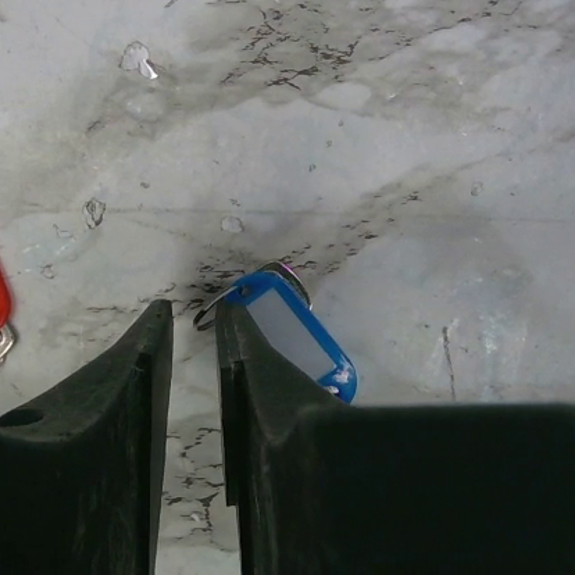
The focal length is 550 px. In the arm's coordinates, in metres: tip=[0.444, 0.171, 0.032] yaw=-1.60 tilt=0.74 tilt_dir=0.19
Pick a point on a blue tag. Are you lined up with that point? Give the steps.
Blue tag: pixel (282, 317)
Spot straight below the gripper: (204, 298)
Error right in the image ≈ 0.023 m
Error up in the image ≈ -0.003 m
Image right, in the arm's axes = (cos(yaw), sin(yaw)) = (cos(-1.60), sin(-1.60)) = (-0.029, -1.000)
Image up, in the arm's axes = (-sin(yaw), cos(yaw)) = (1.000, -0.029)
Move = error right × image right + error up × image up = 0.023 × (-0.029, -1.000) + (-0.003) × (1.000, -0.029) = (-0.004, -0.023) m
Goal = tip + move = (0.444, 0.171) + (-0.004, -0.023) = (0.440, 0.148) m
Distance to move = √((-0.004)² + (-0.023)²) = 0.023 m
Lined up (within 0.02 m)? 0.023 ≥ 0.02, so no
